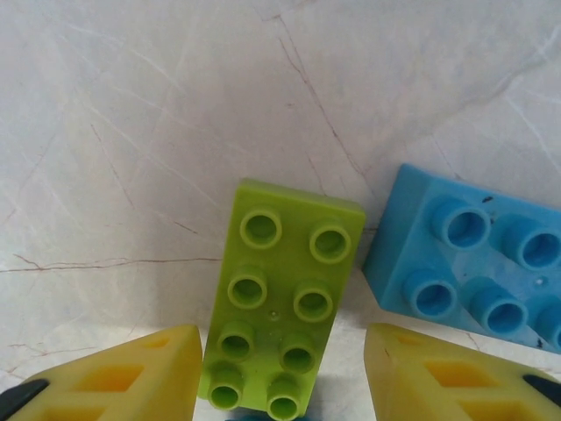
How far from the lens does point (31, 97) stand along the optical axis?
0.273 ft

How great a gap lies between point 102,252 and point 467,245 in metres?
0.091

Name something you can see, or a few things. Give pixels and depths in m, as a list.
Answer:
- blue brick (473, 272): 0.075 m
- lime green brick (276, 316): 0.086 m

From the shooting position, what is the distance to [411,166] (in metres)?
0.084

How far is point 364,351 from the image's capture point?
0.093 metres

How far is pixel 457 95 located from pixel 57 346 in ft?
0.432

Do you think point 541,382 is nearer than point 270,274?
Yes

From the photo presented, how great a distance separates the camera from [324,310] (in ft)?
0.271

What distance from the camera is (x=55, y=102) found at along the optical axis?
3.28 inches

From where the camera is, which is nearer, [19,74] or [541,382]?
[541,382]

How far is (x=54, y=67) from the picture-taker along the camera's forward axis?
0.081 metres

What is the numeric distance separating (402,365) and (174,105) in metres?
0.076

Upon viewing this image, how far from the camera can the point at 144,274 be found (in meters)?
0.096

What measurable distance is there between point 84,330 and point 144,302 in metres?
0.022

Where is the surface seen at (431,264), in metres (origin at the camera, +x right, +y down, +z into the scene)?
(0.034, 0.011, 0.075)

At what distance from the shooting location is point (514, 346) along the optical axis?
102mm

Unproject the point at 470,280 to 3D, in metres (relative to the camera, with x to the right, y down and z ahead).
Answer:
(0.043, 0.015, 0.075)
